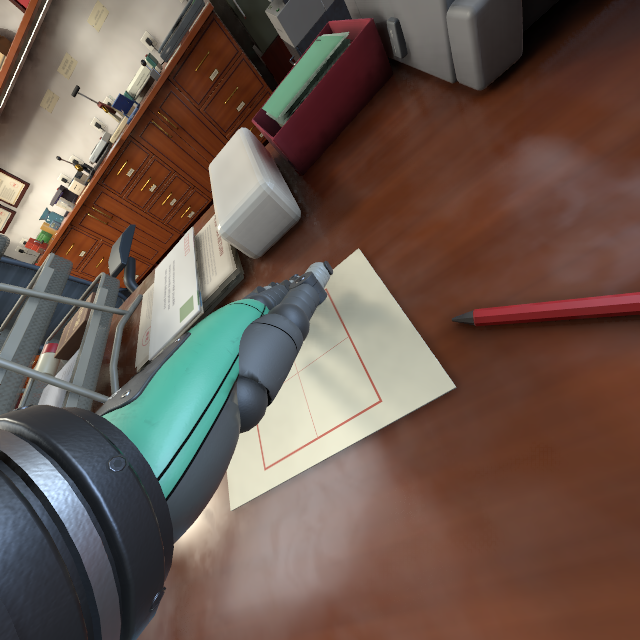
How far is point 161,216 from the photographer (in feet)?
8.138

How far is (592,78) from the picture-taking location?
174 millimetres

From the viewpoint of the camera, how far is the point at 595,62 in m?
0.176

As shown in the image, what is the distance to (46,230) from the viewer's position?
8.548 ft

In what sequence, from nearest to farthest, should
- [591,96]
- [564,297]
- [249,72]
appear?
[564,297] → [591,96] → [249,72]

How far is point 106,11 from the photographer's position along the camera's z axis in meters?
1.886

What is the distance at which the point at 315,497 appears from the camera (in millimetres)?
181

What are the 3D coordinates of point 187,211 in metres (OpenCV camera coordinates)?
(-1.241, -1.016, 2.511)

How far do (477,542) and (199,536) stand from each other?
8.63 inches

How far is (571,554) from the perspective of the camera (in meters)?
0.109

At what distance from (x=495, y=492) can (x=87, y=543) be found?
0.514 ft

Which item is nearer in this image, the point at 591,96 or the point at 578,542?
the point at 578,542

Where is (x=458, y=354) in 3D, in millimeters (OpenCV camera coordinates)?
(83, 21, 161)

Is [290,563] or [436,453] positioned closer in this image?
[436,453]

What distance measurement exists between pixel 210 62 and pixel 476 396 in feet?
8.464

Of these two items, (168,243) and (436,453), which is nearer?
(436,453)

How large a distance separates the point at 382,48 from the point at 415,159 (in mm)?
155

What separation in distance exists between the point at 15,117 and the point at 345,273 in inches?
137.61

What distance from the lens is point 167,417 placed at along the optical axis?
0.233 ft

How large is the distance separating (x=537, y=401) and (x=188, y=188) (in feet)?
9.299

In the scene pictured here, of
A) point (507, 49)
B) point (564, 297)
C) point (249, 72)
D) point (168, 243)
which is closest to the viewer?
point (564, 297)

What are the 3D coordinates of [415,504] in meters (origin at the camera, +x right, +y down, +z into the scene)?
(0.052, 0.101, 0.147)

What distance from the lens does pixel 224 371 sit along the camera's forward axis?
0.090 m
